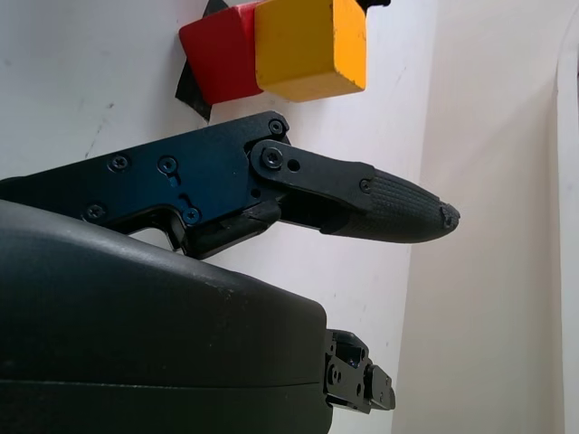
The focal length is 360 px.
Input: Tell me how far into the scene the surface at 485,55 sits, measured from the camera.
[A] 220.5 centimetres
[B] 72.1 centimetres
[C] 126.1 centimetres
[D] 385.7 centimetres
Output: B
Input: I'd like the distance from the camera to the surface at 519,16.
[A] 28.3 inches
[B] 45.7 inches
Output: A
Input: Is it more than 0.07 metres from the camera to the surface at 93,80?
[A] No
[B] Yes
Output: B
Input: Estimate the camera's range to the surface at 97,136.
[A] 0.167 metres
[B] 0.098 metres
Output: A
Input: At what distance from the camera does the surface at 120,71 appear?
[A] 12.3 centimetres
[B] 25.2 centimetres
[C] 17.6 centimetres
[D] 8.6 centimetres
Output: C
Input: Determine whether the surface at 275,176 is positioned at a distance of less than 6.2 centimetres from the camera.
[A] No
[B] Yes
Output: A
